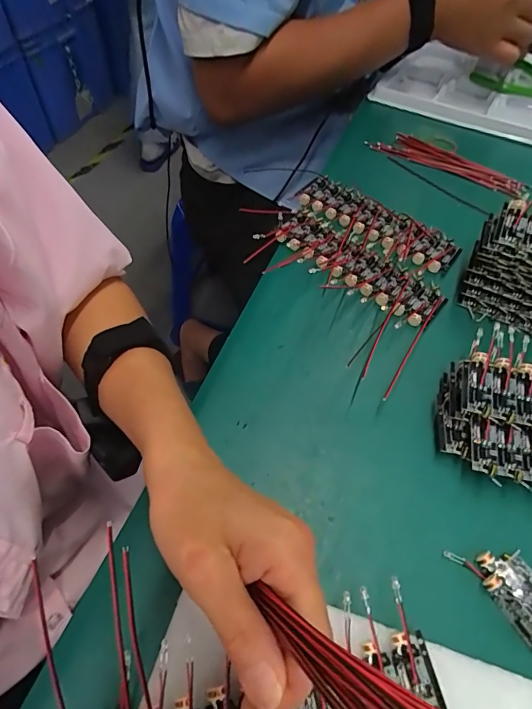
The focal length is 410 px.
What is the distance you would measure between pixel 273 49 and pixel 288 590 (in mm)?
527

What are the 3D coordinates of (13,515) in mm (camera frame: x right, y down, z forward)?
(-133, 85, 217)

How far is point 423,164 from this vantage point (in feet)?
1.507

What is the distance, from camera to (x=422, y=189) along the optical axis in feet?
1.495

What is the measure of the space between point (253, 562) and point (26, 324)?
7.13 inches

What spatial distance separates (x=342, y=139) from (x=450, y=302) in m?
0.402

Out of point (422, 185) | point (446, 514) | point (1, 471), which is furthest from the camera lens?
point (422, 185)

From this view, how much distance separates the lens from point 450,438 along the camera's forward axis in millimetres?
279

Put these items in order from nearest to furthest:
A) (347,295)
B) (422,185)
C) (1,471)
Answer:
(1,471) → (347,295) → (422,185)

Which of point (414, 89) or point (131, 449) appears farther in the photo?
point (414, 89)

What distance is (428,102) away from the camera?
51.5cm

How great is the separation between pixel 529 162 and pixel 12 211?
56.3 centimetres

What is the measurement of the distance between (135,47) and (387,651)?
6.389 ft

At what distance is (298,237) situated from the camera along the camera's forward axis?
383 millimetres

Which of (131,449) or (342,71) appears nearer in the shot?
(131,449)

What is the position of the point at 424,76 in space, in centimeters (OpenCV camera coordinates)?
(21.8, -38.2, 56.8)

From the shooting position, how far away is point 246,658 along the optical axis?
0.148m

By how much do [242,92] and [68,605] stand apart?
56.4cm

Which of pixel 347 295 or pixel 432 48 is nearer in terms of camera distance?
pixel 347 295

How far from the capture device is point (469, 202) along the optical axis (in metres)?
0.425

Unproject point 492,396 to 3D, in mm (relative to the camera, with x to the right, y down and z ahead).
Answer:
(151, 28, 274)

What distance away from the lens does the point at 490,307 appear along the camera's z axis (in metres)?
0.345

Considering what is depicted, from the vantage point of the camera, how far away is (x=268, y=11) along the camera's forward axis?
43.0cm
